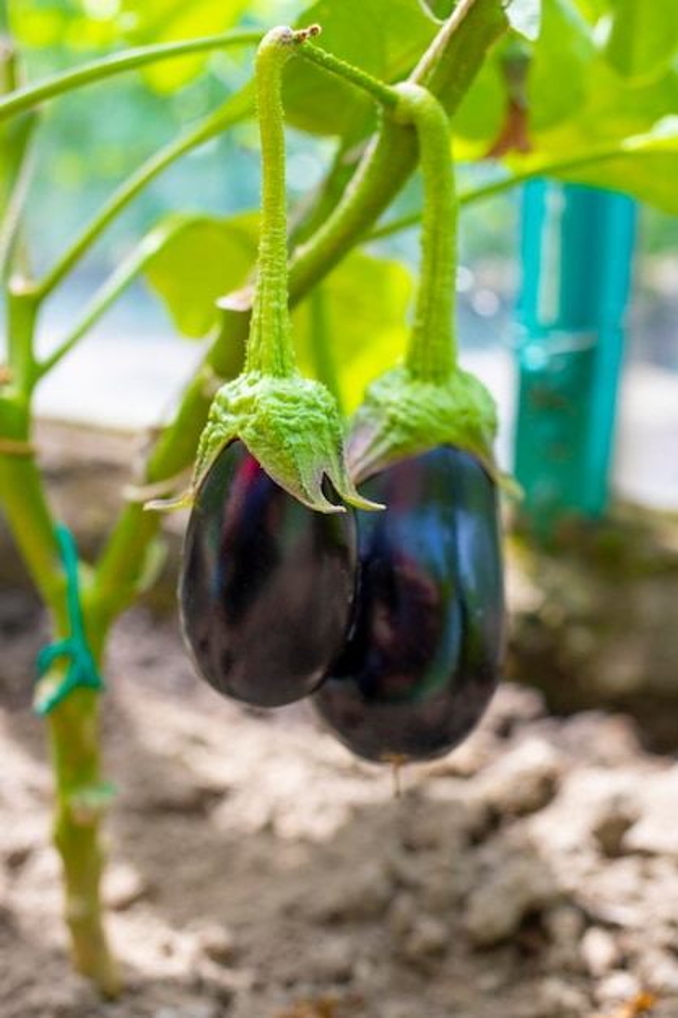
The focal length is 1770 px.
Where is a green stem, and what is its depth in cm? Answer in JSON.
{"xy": [272, 218], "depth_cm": 44.9}
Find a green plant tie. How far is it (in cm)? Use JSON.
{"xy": [73, 641], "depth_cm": 62.2}
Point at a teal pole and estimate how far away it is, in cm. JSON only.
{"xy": [569, 347], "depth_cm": 94.7}
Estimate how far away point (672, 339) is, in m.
0.979
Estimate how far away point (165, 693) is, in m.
0.935
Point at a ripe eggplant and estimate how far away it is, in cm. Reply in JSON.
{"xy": [421, 612], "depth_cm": 52.0}
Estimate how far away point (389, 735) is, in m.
0.534
